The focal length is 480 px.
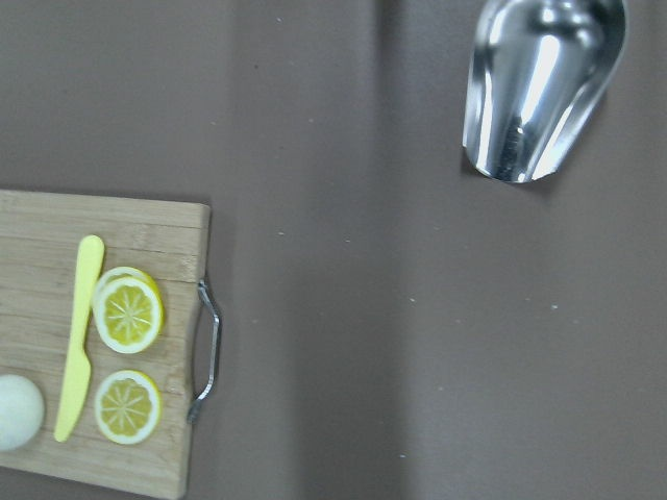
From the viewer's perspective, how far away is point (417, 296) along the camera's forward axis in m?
0.376

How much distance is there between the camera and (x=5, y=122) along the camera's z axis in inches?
17.85

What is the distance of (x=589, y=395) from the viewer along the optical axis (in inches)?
13.76

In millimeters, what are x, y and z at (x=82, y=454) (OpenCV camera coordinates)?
(-211, 173, 402)

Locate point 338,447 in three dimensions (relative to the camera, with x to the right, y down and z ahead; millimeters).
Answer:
(3, 157, 380)

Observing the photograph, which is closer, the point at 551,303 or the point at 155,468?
the point at 551,303

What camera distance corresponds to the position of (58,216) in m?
0.418

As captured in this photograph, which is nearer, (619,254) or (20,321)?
(619,254)

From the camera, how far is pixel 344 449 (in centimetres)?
37.9

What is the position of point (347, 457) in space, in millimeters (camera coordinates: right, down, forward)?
(10, 165, 378)

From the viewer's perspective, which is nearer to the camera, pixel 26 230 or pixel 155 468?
pixel 155 468

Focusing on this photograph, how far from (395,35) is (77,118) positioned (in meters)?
0.293

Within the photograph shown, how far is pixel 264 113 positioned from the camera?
0.407 metres

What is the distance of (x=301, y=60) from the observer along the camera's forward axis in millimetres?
403

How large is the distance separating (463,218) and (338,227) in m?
0.098

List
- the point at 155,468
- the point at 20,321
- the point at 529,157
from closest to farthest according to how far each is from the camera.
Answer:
1. the point at 529,157
2. the point at 155,468
3. the point at 20,321

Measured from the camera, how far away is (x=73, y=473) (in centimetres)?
40.3

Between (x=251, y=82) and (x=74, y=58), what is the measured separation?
176mm

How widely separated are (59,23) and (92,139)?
0.119 metres

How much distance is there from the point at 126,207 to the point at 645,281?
1.340 feet

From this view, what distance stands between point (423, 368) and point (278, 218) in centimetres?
16.7

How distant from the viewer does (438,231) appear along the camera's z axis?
375mm

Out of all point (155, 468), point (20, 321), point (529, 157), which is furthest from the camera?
point (20, 321)
